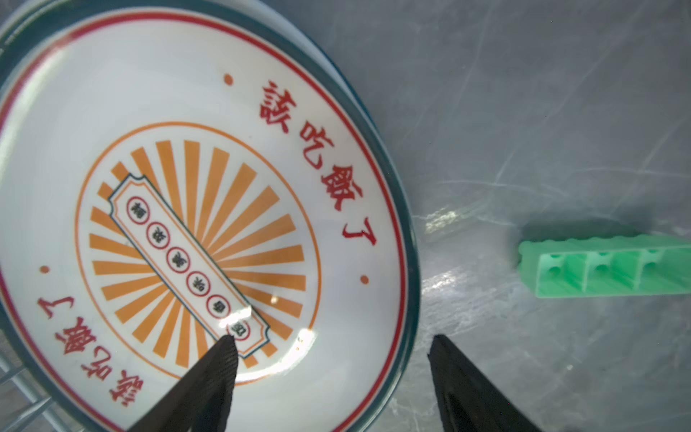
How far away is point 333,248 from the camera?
0.096 metres

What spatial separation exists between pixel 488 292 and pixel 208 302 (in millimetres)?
138

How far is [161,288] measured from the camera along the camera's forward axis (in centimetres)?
11.0

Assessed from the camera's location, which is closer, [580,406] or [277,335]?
[277,335]

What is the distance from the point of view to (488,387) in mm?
68

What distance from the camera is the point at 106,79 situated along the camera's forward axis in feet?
0.284

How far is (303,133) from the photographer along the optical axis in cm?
8.4

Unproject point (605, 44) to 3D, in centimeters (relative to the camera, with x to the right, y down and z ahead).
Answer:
(10.8, -6.2, 9.7)

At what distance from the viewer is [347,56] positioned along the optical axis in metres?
0.107

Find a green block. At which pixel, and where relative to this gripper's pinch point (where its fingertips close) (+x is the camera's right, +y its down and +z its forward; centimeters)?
[605,269], offset (12.2, -2.5, 1.5)

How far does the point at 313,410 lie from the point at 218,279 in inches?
2.72

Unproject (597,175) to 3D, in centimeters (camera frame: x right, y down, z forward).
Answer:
(11.6, -1.4, 10.8)

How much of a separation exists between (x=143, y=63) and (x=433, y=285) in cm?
15.2

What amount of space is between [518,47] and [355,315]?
123 mm

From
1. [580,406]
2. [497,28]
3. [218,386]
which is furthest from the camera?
[580,406]

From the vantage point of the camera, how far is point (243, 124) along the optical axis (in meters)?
0.089

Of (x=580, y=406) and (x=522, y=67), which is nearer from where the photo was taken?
(x=522, y=67)

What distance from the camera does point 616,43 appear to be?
0.097m
